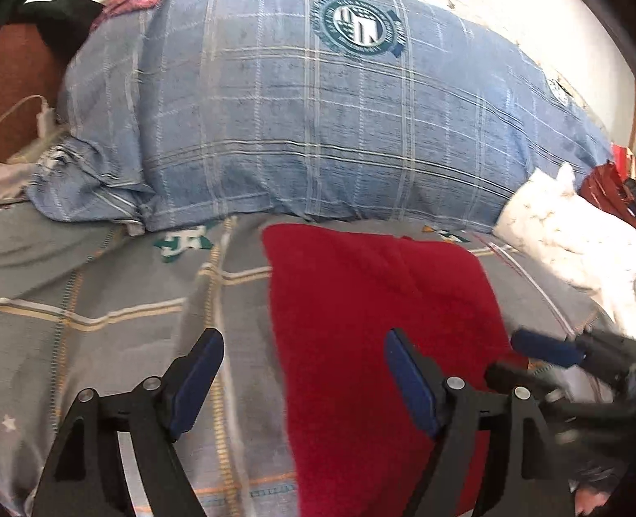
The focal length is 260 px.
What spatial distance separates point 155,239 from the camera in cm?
31.0

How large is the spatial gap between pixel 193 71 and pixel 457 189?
18.39 inches

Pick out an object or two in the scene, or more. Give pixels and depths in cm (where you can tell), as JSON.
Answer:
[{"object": "blue plaid pillow", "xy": [316, 137], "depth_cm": 32.7}, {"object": "red fuzzy garment", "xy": [357, 303], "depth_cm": 17.3}, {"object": "white cloth", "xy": [565, 249]}, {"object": "bed", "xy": [109, 323], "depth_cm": 19.8}]

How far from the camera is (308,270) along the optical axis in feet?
0.639

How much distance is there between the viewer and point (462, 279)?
0.628 feet

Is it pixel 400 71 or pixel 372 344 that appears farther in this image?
pixel 400 71

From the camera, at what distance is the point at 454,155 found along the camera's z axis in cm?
36.3

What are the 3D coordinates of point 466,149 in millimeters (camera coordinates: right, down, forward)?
(262, -190, 361)

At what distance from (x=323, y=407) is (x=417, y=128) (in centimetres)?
39.4

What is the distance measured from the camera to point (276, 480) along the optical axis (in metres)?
0.117

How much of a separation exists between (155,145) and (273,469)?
0.408m

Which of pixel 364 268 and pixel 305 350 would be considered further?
pixel 364 268

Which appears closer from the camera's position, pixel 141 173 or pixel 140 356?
pixel 140 356

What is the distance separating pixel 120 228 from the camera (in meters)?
0.279

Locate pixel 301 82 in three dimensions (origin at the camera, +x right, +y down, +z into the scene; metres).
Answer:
(-0.020, -0.248, 0.297)

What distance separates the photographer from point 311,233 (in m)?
0.227

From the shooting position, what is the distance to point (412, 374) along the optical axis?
0.263 feet

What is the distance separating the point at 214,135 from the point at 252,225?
140 mm
